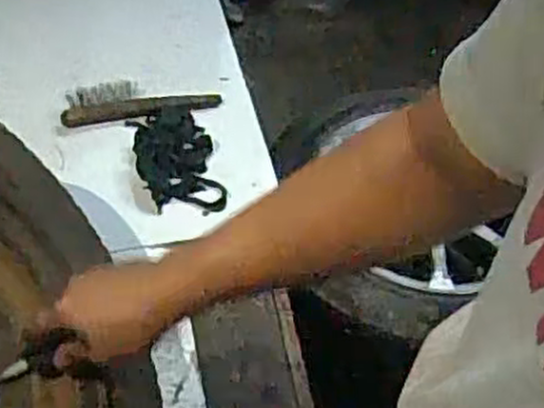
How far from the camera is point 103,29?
109.5 centimetres

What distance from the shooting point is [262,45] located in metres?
2.064

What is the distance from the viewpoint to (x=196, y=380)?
0.751 m

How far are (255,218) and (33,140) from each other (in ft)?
1.699

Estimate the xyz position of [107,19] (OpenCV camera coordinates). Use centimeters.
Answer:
(-24.8, -27.8, 110.3)

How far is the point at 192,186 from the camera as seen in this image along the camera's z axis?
89.9 centimetres

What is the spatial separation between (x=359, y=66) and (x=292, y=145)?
0.886 metres

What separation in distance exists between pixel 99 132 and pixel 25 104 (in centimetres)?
11.5

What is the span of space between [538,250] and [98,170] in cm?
70.0

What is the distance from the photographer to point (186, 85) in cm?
101.0

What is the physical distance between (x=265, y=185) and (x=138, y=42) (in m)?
0.329

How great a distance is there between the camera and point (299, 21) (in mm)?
2042

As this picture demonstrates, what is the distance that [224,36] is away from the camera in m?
1.078

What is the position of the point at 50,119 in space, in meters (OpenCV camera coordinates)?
(-0.293, -0.112, 0.967)

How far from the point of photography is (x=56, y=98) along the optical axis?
3.245 feet

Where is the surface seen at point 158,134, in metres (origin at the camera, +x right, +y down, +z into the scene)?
(-0.144, -0.087, 0.936)

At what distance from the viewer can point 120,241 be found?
2.772 ft
